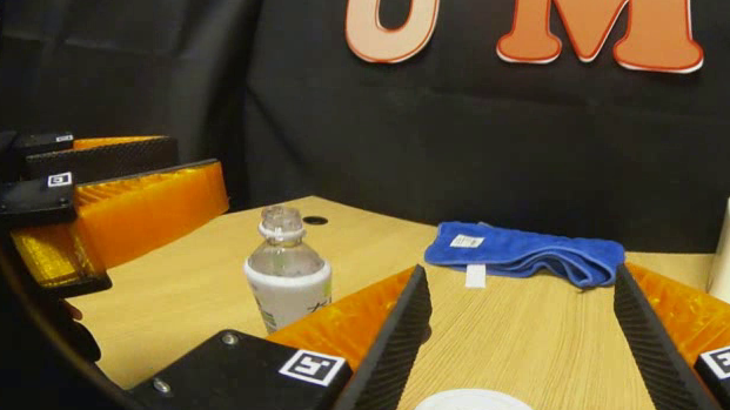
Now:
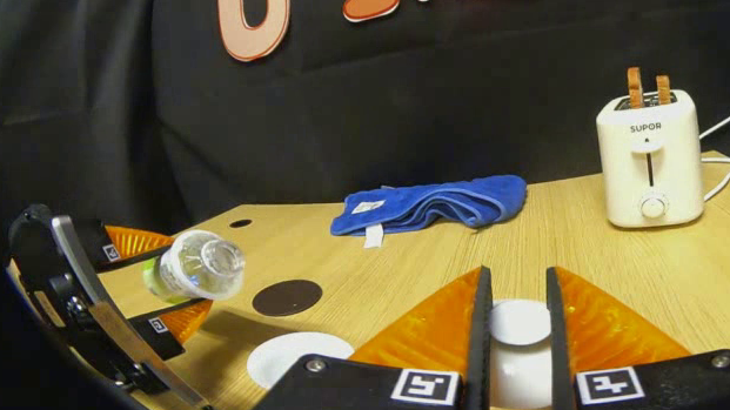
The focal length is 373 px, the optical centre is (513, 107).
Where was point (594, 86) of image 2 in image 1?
[715, 178]
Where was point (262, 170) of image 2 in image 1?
[350, 172]
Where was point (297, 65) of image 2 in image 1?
[426, 82]
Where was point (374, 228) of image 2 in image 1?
[476, 267]
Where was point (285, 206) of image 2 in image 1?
[363, 212]
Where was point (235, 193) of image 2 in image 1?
[306, 182]
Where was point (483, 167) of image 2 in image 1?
[580, 225]
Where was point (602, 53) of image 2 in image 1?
out of view
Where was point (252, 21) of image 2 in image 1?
[386, 23]
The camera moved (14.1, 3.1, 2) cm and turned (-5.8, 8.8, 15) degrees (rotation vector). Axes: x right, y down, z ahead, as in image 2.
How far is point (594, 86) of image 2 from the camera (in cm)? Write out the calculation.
Match in image 1: (715, 178)
Lens distortion: too large to triangulate
Depth by eye ≈ 57.6 cm
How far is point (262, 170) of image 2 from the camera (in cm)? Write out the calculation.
Match in image 1: (350, 172)
Lens distortion: too large to triangulate
Depth by eye ≈ 70.3 cm
